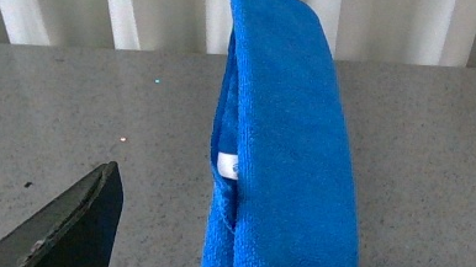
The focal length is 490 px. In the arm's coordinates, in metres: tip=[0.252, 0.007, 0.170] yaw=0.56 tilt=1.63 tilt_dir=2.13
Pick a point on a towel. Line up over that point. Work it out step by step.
Towel: pixel (284, 172)
Going straight down, the gripper lands: below the image
Error right in the image ≈ 0.004 m
Error up in the image ≈ 0.172 m
Image right, in the arm's axes = (cos(yaw), sin(yaw)) = (cos(0.56), sin(0.56)) = (0.847, 0.531)
Image up, in the arm's axes = (-sin(yaw), cos(yaw)) = (-0.531, 0.847)
Move = error right × image right + error up × image up = 0.004 × (0.847, 0.531) + 0.172 × (-0.531, 0.847) = (-0.088, 0.148) m
New position = tip + move = (0.252, 0.007) + (-0.088, 0.148) = (0.164, 0.155) m
Length of the move = √((-0.088)² + 0.148²) = 0.172 m
Lined up before moving (within 0.02 m)? 0.172 ≥ 0.02, so no
